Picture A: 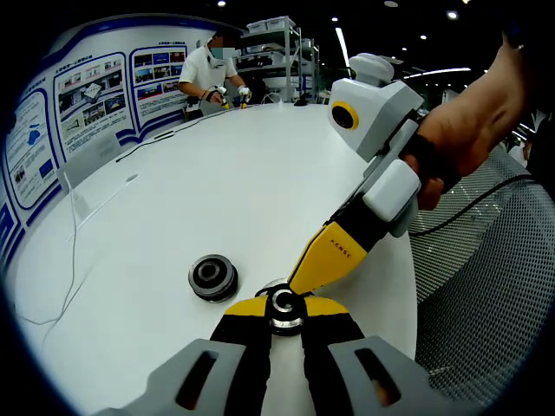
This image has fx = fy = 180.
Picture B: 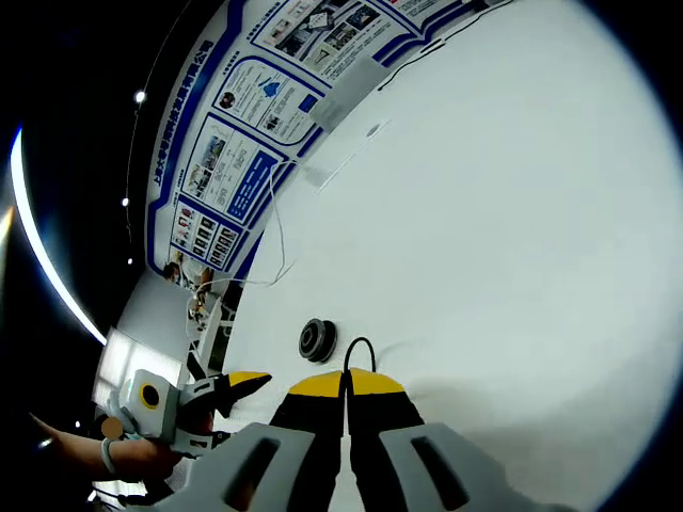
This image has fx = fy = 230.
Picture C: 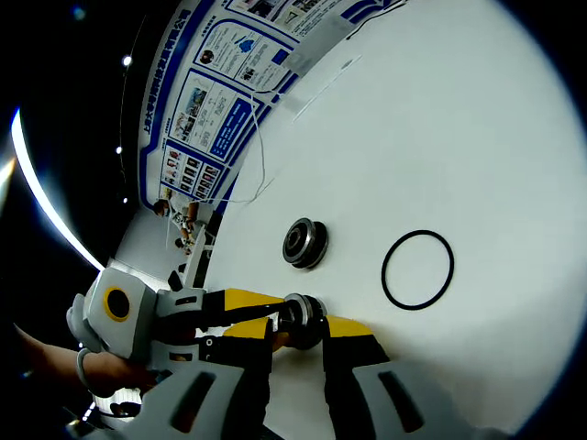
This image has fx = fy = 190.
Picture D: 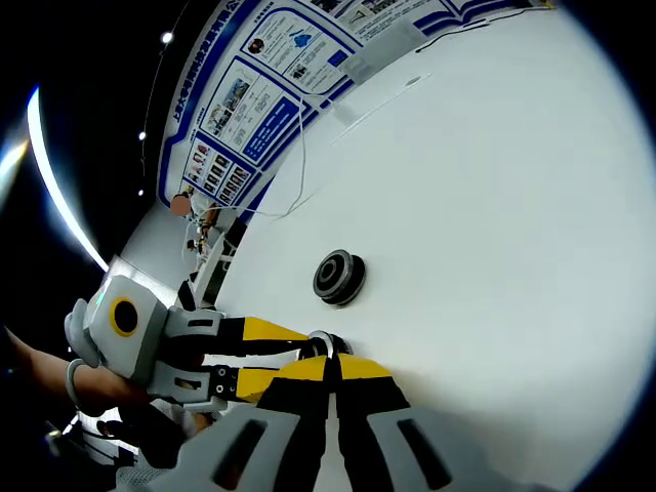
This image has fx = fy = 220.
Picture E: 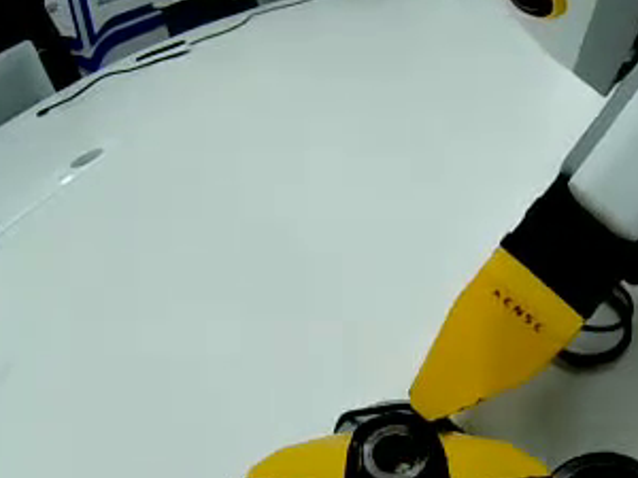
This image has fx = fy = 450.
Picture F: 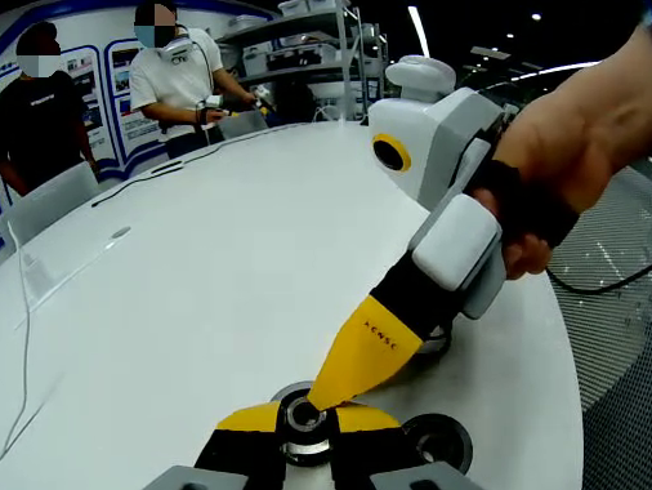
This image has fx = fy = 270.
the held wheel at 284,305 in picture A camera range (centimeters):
12.4
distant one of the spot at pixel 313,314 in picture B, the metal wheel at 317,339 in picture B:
spot at pixel 313,314 in picture B
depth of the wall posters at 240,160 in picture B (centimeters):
203.9
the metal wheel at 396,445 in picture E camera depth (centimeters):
12.6
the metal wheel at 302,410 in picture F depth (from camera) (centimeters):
11.4
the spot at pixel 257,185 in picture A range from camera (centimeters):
28.5
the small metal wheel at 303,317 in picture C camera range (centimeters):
11.9
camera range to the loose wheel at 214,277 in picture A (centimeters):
13.4
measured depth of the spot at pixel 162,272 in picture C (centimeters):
340.2
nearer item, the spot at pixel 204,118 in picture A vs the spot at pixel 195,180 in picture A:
spot at pixel 195,180 in picture A
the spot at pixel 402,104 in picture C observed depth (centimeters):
13.8
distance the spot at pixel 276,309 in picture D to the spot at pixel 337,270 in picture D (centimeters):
12.8
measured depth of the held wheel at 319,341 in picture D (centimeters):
13.2
